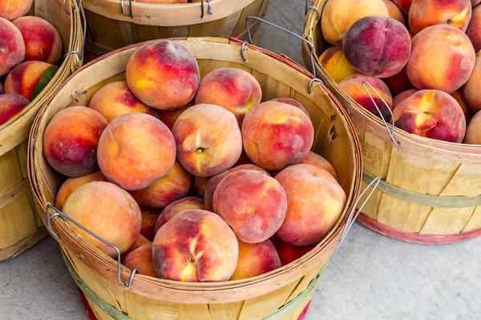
Determine whether the peach near x=196, y=248 is narrower than 120 millimeters.
Yep
Which is closer to where the photo was taken from, the metal wire loop near x=90, y=233 or the pile of peaches near x=192, y=170?
metal wire loop
Give me the depth of the peach near x=196, y=248. Measure in mm. Digits only.
714
hmm, the pile of peaches near x=192, y=170 or the metal wire loop near x=90, y=233, which one is actually larger
pile of peaches
